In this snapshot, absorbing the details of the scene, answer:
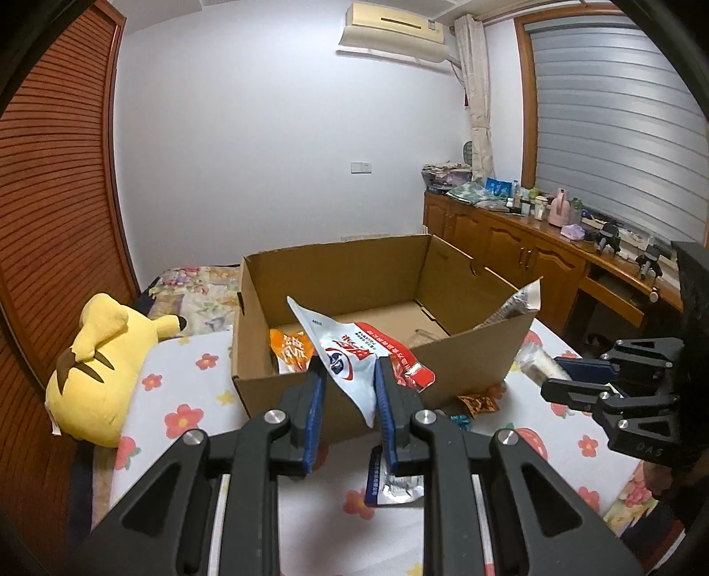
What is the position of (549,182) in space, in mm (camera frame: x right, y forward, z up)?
(1358, 1396, 765)

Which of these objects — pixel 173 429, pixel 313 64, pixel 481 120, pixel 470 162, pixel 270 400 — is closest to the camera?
pixel 270 400

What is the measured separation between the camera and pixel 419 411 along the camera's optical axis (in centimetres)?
8.1

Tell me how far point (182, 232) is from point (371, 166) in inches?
60.88

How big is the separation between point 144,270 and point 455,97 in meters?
3.04

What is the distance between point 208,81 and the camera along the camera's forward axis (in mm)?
1267

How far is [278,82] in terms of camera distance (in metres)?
1.45

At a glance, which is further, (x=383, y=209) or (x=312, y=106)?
(x=383, y=209)

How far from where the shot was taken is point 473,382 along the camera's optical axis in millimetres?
273

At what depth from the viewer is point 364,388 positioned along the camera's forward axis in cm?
11.3

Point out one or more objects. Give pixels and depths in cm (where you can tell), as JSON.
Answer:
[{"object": "wooden cabinet", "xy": [536, 254], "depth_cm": 121.9}, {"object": "open cardboard box", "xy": [381, 275], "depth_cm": 43.7}, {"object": "yellow plush toy", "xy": [98, 363]}]

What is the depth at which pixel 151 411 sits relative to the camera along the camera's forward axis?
0.25 m

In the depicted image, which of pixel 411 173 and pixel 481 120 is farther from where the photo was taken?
pixel 411 173

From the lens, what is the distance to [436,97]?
1797 mm

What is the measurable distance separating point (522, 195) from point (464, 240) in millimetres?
556

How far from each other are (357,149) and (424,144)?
0.60 m

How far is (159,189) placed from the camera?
152.7 centimetres

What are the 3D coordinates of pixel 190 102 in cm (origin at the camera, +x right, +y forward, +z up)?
(-113.9, 130.0, 134.8)
